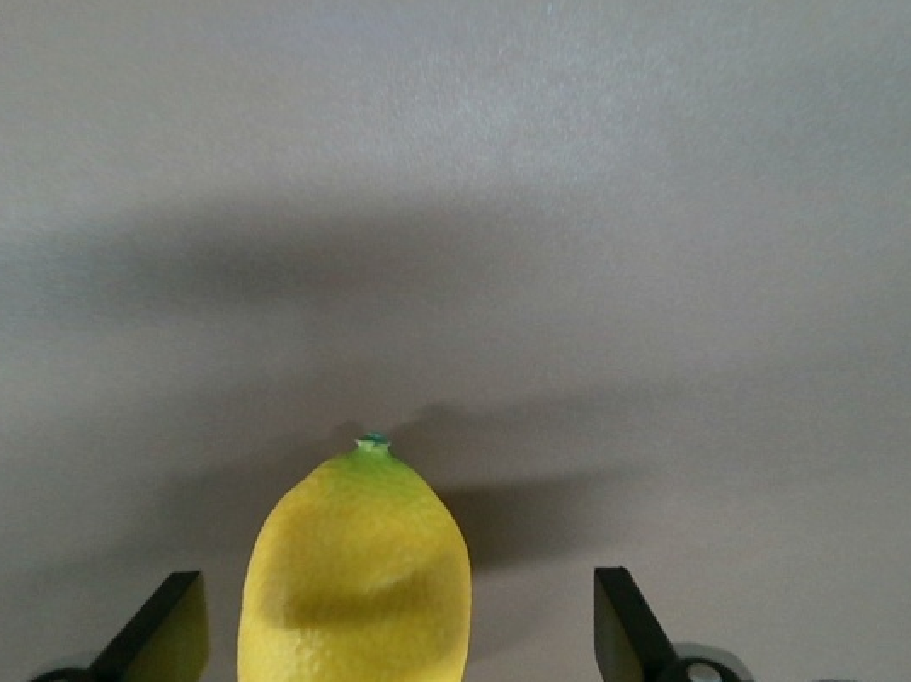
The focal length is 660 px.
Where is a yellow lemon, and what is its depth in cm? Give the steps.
Position in the image: (356, 609)
Opposite edges: (244, 589), (469, 589)
Apparent size = 469 - 244 = 225 px
Actual size ≈ 5.4 cm
Depth = focal length · actual size / apparent size = 660 · 5.4 / 225 = 15.8 cm
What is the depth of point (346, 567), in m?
0.148
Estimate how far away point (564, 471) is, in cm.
19.7
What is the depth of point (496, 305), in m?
0.186
